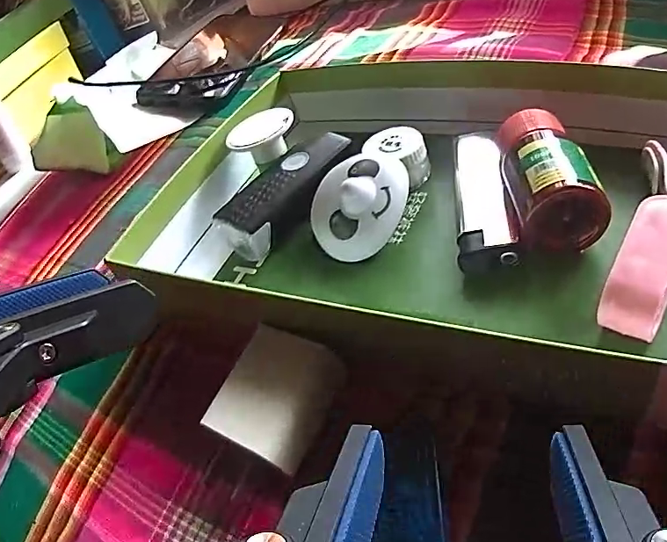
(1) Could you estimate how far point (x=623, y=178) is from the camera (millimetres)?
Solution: Approx. 196 mm.
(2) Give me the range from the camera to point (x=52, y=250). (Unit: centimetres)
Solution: Approx. 32 cm.
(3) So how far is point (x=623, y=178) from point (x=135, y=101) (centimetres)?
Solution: Approx. 34 cm.
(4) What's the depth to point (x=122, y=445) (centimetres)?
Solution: Approx. 19 cm.
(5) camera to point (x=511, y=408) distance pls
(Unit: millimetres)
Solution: Approx. 149 mm.
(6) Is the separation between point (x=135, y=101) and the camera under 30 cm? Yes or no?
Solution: No.
